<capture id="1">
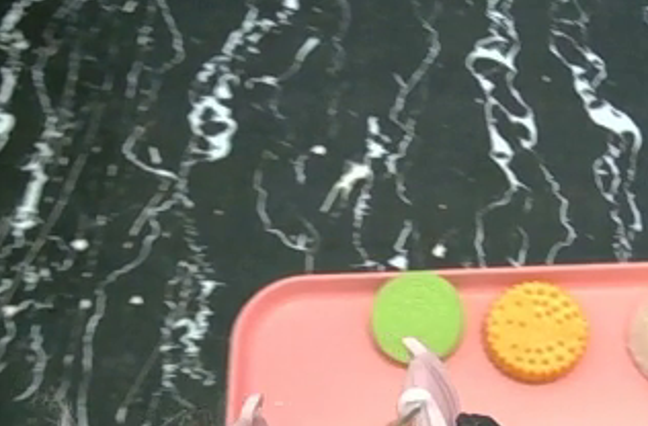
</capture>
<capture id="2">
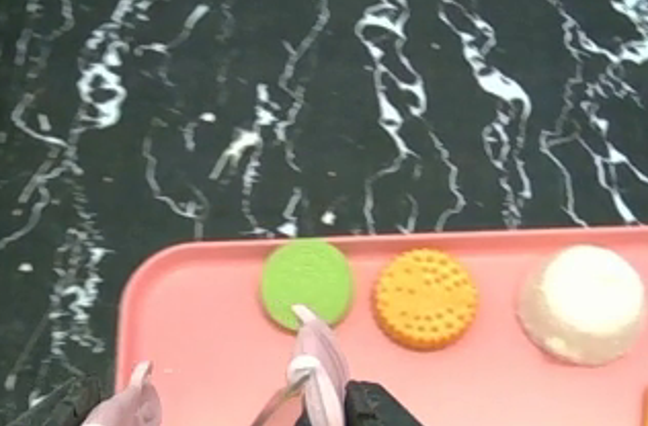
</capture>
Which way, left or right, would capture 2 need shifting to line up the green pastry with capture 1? right
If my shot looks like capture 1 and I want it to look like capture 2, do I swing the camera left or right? right
